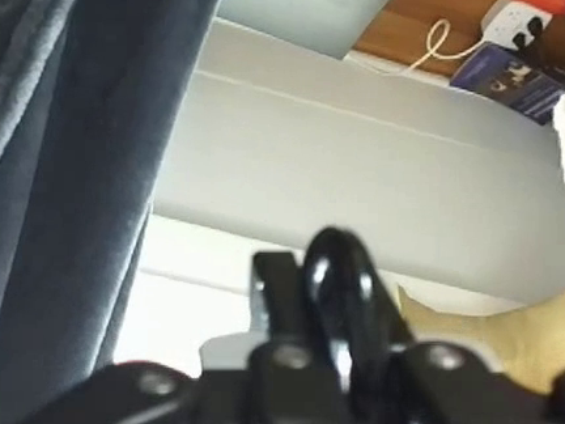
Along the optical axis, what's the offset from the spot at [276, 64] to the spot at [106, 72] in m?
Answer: -1.40 meters
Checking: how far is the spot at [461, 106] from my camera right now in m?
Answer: 2.05 meters
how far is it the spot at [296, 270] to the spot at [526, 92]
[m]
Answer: 2.00 meters
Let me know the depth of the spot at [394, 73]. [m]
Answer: 2.02 meters
